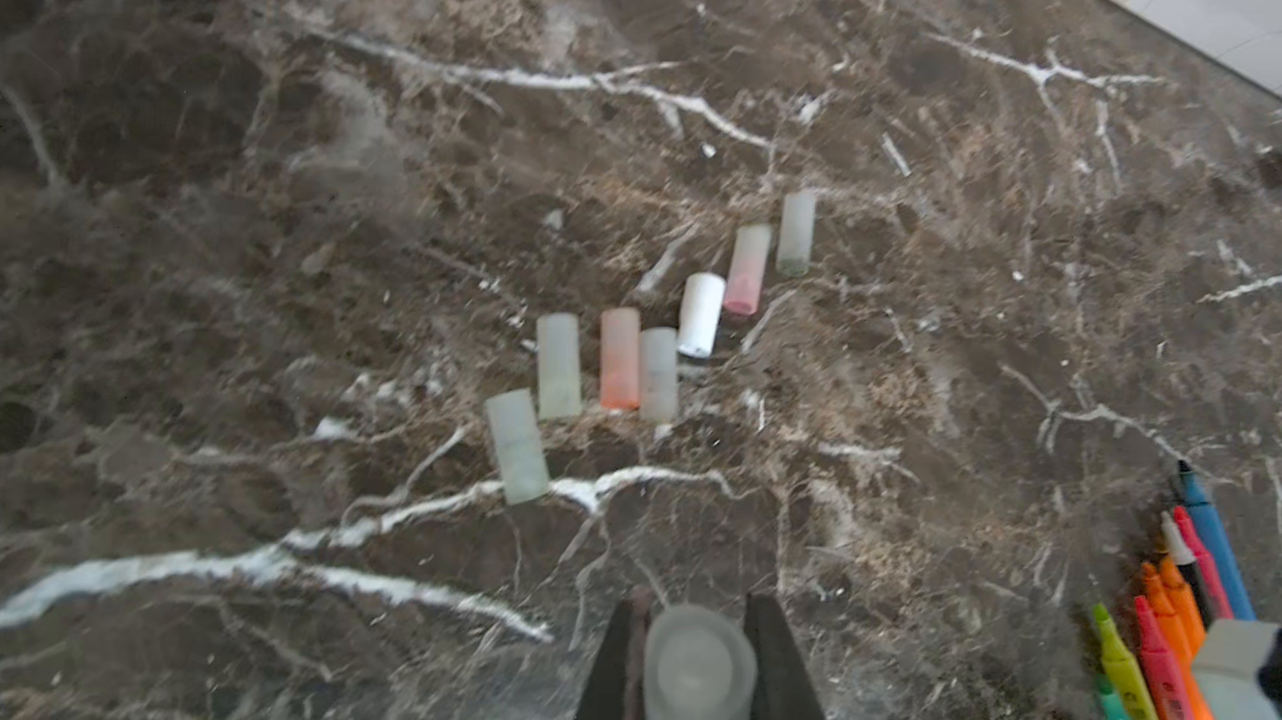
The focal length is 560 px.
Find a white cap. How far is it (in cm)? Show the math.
Position in the image: (704, 289)
Opposite edges: (691, 357), (708, 273)
Apparent span = √((708 − 691)² + (357 − 273)²) = 86 px
Real span ≈ 3.4 cm
Distance from the camera = focal length × real span / apparent span = 560 × 3.4 / 86 = 22.1 cm
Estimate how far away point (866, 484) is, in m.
0.265
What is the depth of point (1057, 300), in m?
0.348
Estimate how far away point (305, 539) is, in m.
0.178
